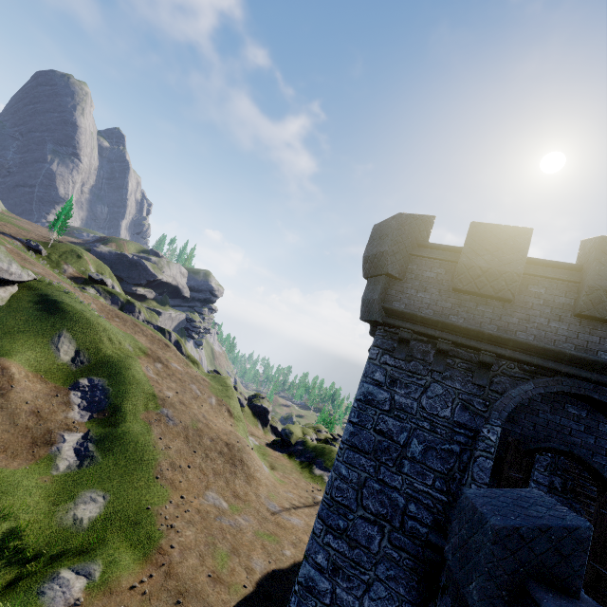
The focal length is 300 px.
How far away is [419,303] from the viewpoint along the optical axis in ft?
27.2

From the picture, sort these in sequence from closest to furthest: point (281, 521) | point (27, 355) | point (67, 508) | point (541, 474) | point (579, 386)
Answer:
point (579, 386) < point (541, 474) < point (67, 508) < point (281, 521) < point (27, 355)

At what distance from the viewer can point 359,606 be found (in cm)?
733

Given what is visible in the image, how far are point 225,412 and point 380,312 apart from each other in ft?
107

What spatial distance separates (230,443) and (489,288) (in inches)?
1117

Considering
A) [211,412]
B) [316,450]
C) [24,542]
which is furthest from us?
[316,450]

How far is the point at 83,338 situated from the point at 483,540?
3828 cm

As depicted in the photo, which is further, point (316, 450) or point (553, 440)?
point (316, 450)

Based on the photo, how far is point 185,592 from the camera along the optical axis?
14359mm

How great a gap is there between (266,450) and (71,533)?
27.0m

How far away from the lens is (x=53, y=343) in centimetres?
2997

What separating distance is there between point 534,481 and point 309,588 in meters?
10.6

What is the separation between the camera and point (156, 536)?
56.4 feet

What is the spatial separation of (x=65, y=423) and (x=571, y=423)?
30.8 m

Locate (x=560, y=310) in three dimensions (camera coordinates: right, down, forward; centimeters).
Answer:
(595, 16, 704)

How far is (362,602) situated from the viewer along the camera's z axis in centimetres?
733

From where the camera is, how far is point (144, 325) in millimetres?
47125

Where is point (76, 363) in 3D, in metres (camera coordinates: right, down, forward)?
(-22.63, 6.00, 30.23)

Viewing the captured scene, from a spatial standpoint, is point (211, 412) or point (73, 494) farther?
point (211, 412)

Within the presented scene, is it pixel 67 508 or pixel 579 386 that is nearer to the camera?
pixel 579 386

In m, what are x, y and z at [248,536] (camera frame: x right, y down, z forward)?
(-3.58, 15.27, 19.91)

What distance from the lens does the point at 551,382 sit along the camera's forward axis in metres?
7.05

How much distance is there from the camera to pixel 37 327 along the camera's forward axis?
98.7ft
